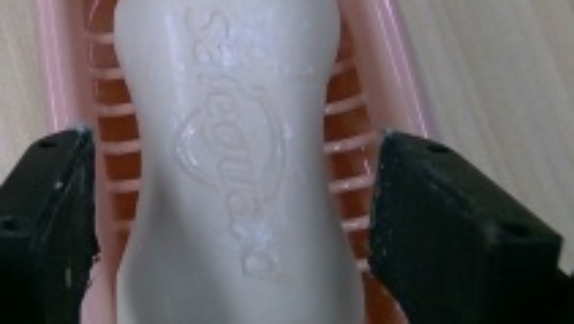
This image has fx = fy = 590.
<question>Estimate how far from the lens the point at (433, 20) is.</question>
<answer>It's about 7.1 in away.</answer>
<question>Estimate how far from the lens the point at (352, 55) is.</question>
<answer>It's about 5.9 in away.</answer>
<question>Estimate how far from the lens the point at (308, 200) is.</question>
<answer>It's about 4.7 in away.</answer>
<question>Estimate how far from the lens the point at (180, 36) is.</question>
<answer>It's about 4.7 in away.</answer>
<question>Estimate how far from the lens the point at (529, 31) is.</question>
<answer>It's about 7.3 in away.</answer>
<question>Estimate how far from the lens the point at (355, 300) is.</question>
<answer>It's about 4.9 in away.</answer>
